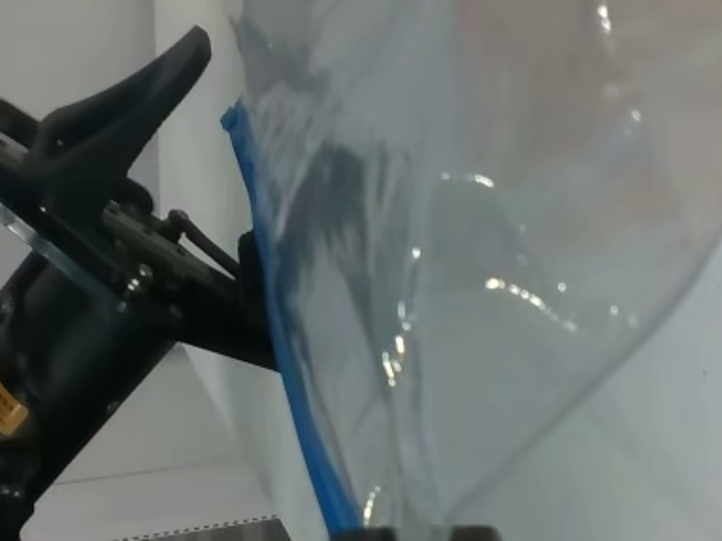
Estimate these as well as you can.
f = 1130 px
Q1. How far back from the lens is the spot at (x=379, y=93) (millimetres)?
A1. About 397 millimetres from the camera.

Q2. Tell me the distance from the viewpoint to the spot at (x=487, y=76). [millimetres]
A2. Around 340 millimetres.

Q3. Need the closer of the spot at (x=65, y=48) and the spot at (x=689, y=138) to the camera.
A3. Pretty sure it's the spot at (x=689, y=138).

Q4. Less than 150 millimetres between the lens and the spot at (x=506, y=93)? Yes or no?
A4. no

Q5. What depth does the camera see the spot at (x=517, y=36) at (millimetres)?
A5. Somewhere near 321 millimetres.

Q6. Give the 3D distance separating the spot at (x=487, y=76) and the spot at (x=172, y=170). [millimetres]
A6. About 461 millimetres, straight-line.

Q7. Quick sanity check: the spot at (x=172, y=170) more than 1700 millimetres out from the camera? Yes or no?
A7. no

